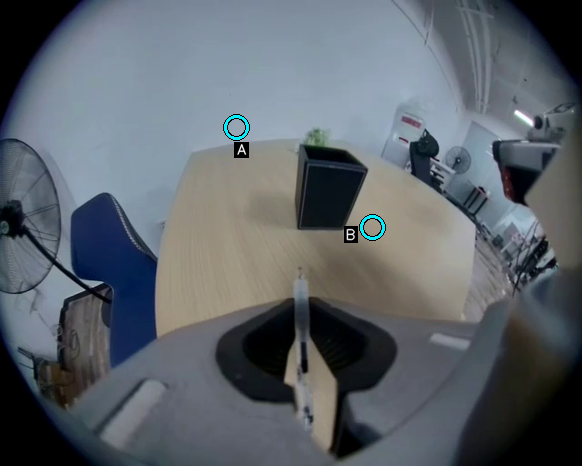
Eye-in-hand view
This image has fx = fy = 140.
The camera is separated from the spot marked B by twenty-seven centimetres.
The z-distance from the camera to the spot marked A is fifty-eight centimetres.
